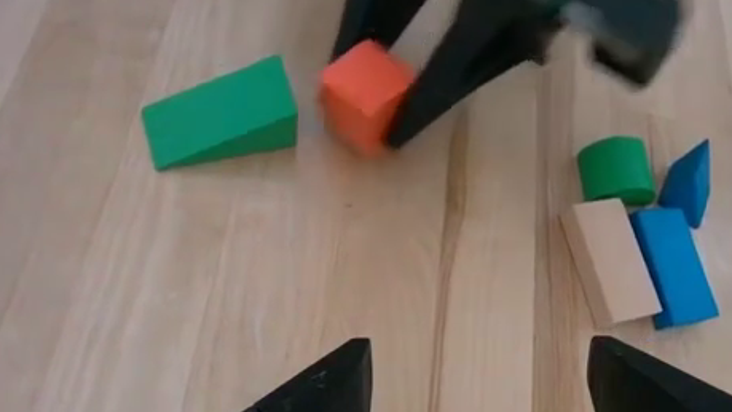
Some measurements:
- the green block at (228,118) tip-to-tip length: 6 cm
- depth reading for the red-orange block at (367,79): 21 cm
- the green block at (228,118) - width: 3 cm
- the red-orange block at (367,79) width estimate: 3 cm
